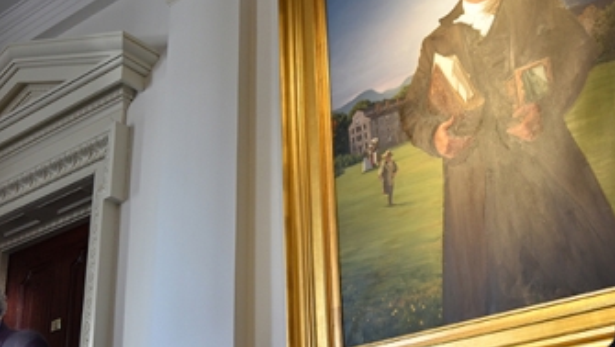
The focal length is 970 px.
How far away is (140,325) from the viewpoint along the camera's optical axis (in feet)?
16.9

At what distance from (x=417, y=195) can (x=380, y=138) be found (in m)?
0.38

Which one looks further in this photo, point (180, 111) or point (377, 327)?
point (180, 111)

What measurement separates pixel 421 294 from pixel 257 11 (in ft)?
6.91

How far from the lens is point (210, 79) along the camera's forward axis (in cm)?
521

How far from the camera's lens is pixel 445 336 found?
3.82 m

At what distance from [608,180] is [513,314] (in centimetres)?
61

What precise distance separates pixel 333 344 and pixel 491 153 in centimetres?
105

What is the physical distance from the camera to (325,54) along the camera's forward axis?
4850mm

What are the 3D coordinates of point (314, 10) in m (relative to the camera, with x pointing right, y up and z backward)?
(0.04, 0.85, -5.01)

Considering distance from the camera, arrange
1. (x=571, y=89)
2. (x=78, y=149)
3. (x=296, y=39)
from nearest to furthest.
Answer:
1. (x=571, y=89)
2. (x=296, y=39)
3. (x=78, y=149)

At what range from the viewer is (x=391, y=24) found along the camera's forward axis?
4.66 meters

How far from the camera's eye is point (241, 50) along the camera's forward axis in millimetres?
5186

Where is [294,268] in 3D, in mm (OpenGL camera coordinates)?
(-60, -436, -4425)

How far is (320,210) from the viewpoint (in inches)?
175

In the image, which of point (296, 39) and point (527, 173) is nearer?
point (527, 173)

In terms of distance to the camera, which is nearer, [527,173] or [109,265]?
[527,173]

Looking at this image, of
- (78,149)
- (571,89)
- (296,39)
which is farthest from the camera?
(78,149)

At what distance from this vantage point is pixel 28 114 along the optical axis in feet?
20.7

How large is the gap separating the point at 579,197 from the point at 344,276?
1093 mm

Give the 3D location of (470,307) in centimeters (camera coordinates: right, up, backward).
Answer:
(64, -52, -383)

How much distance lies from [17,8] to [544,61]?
14.6ft

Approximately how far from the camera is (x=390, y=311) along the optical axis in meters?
4.06
